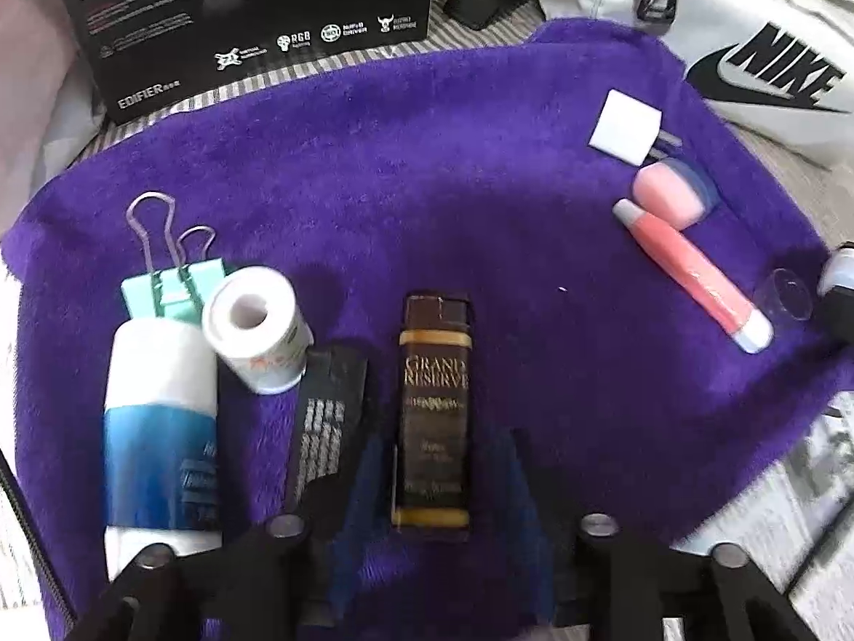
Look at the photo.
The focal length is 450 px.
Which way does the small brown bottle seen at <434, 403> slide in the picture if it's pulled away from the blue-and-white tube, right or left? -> Right
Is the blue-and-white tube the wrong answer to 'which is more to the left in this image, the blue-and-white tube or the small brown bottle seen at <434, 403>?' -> No
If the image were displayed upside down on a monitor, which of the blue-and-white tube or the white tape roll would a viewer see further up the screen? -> The blue-and-white tube
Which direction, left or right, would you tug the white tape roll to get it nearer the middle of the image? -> Right
